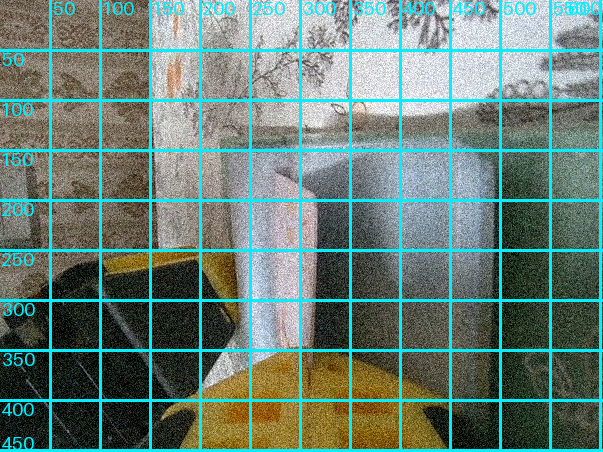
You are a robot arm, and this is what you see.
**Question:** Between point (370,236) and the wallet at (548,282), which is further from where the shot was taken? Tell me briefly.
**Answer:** Point (370,236) is the farther one.

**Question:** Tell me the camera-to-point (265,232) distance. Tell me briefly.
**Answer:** Close to 137 mm.

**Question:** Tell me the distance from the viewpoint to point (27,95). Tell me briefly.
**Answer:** Around 461 mm.

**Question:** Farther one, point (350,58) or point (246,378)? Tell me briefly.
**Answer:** Point (350,58) is more distant.

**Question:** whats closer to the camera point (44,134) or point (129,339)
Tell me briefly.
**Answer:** Point (129,339) is the nearer one.

